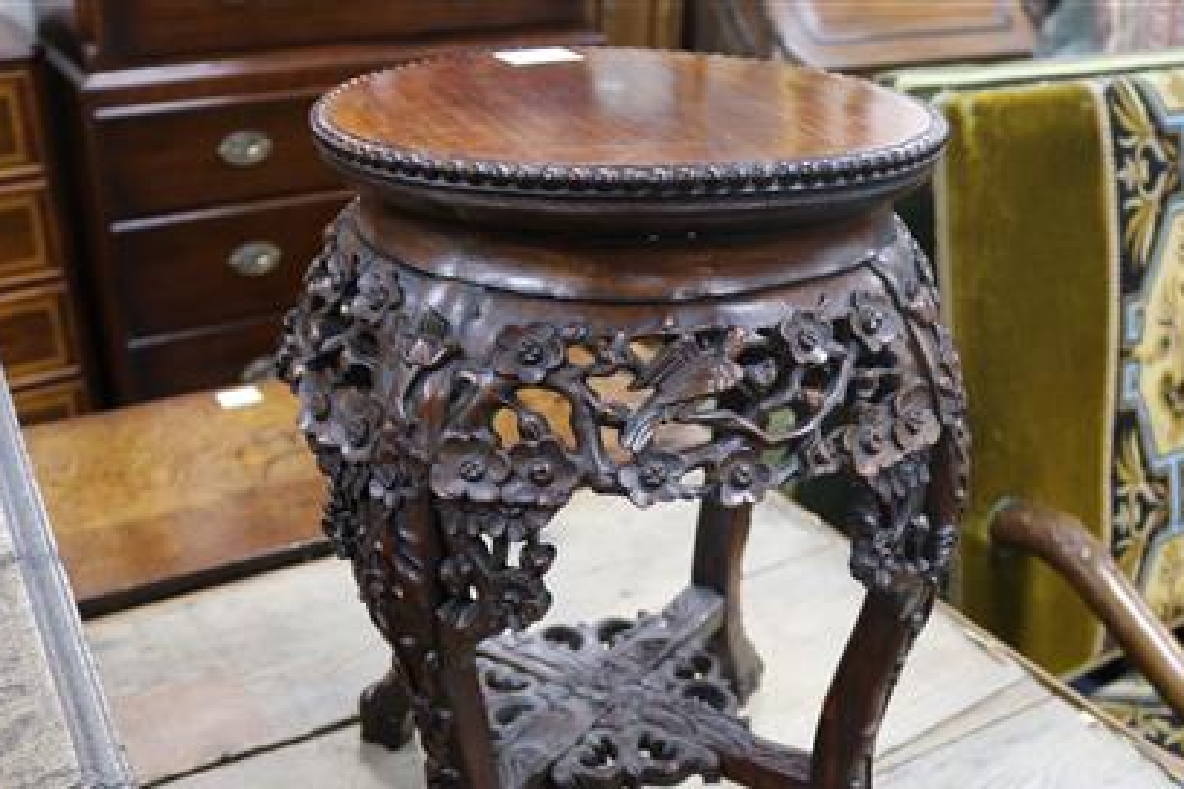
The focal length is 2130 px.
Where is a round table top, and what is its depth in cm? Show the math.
Location: (622, 126)
Endpoints: (314, 120), (941, 131)
Apparent size = √((941 - 314)² + (131 - 120)²) = 627 px
Actual size ≈ 31.0 cm
Depth = focal length × actual size / apparent size = 2130 × 31.0 / 627 = 105.3 cm
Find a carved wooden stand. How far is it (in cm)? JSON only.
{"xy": [636, 407], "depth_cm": 100.9}
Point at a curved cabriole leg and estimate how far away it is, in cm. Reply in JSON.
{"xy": [442, 770], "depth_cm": 112.0}
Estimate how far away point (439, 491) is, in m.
1.01
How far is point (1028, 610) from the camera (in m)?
1.52
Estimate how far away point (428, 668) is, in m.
1.08
